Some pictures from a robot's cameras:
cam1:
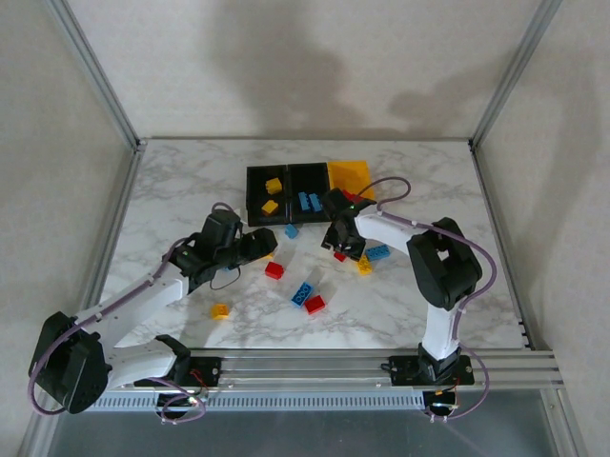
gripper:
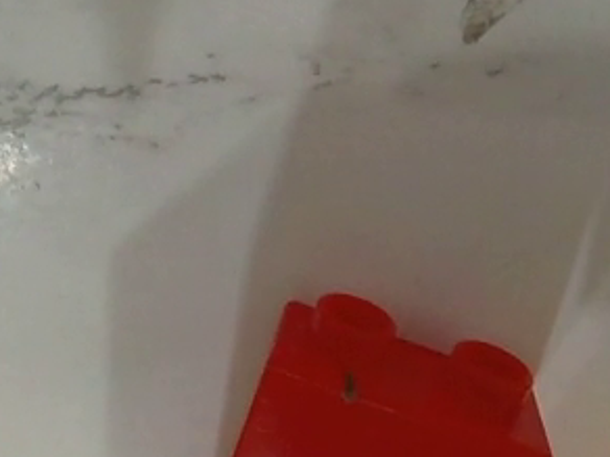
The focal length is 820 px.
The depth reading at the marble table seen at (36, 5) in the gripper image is 92 mm.
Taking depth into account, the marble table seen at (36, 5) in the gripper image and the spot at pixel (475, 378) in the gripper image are 65 mm apart.
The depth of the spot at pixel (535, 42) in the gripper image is 87 mm.
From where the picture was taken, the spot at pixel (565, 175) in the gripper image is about 92 mm away.
